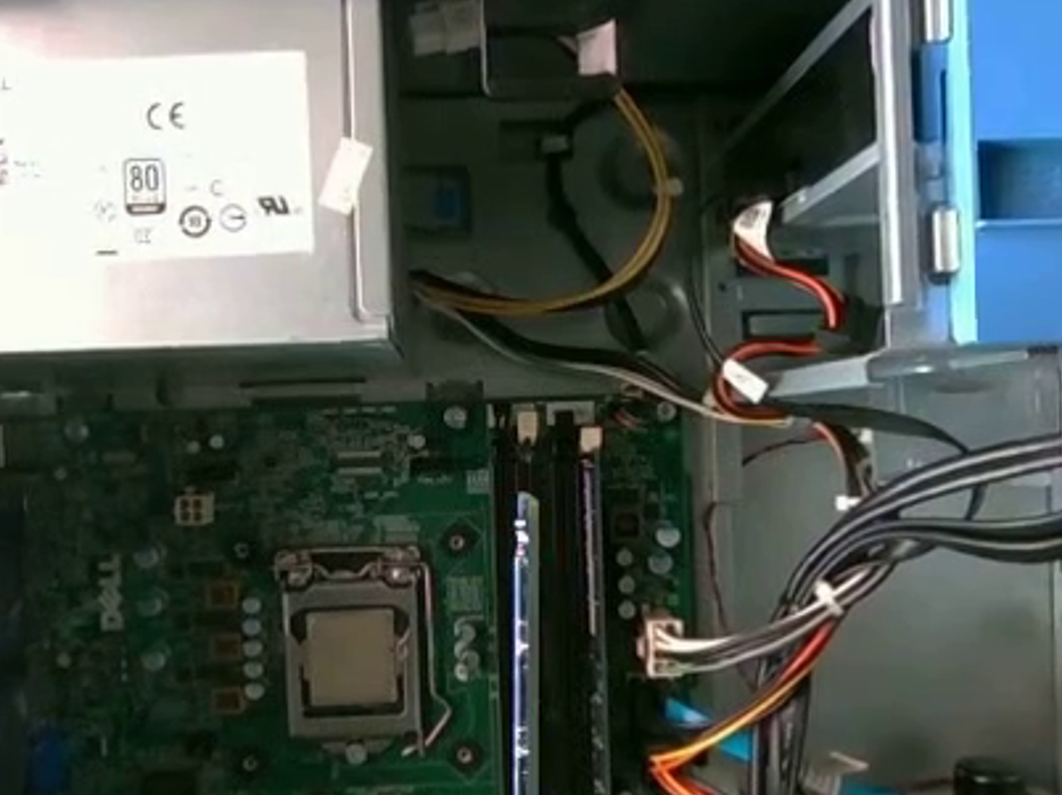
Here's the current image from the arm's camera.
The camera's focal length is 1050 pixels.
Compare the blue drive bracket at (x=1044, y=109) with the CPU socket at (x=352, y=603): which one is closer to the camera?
the blue drive bracket
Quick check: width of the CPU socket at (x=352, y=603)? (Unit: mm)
48 millimeters
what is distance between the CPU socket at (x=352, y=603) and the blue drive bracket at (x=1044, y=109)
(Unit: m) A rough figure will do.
0.25 meters
